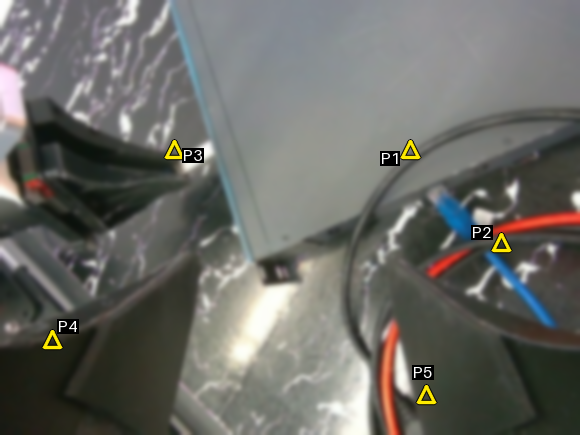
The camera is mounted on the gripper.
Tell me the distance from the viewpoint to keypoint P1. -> approximately 232 millimeters
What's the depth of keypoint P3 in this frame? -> approximately 362 millimeters
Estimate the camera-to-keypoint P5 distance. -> approximately 104 millimeters
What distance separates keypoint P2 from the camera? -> approximately 217 millimeters
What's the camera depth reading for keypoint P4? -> approximately 64 millimeters
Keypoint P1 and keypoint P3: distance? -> approximately 238 millimeters
